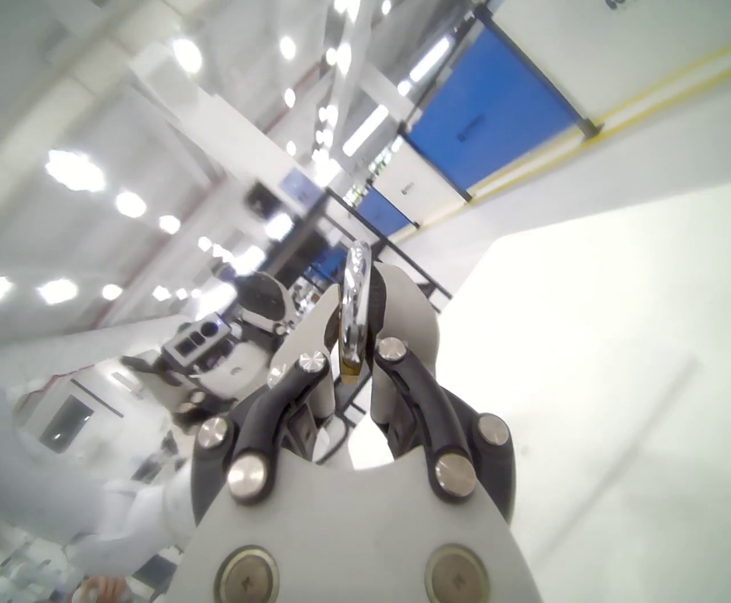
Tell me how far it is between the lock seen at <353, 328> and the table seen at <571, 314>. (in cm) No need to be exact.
37 cm
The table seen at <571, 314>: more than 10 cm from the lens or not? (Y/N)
Y
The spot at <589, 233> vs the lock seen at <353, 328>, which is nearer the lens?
the lock seen at <353, 328>
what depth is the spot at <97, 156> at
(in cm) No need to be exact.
277 cm
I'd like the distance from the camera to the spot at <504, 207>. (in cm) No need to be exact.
228 cm
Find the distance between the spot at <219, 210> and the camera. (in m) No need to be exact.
5.01 m
